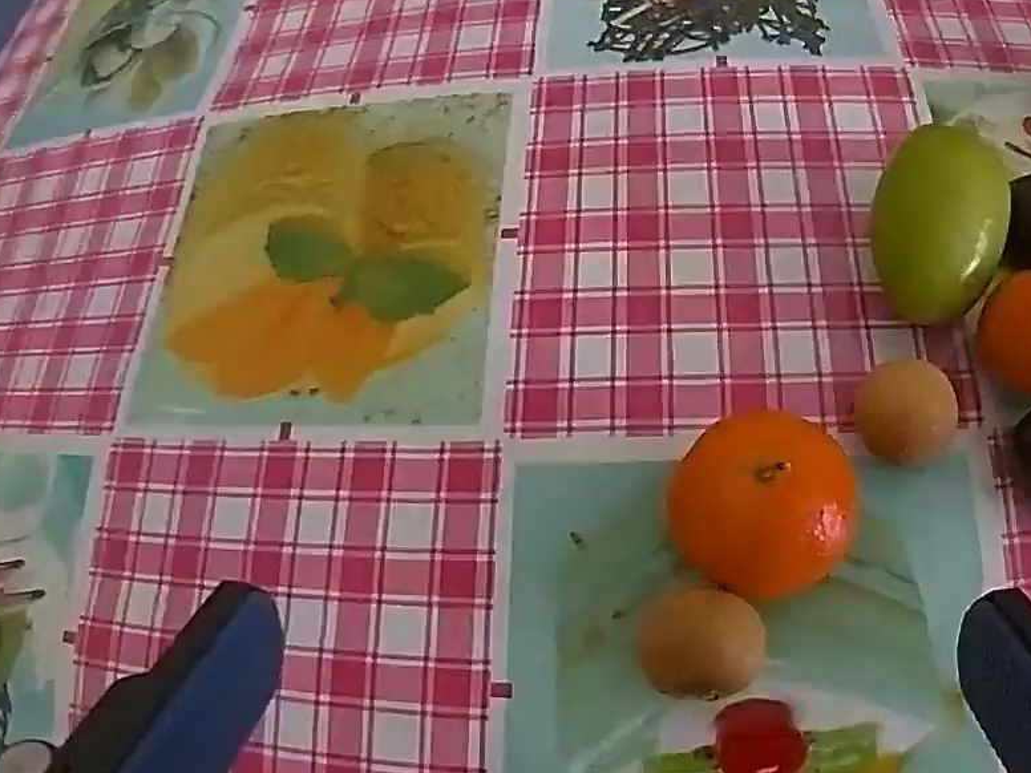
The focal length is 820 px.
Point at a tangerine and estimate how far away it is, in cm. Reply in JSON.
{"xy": [765, 490], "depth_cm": 15.9}
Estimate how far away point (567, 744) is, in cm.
16.9
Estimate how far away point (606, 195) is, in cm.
23.4
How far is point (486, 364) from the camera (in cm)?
21.4
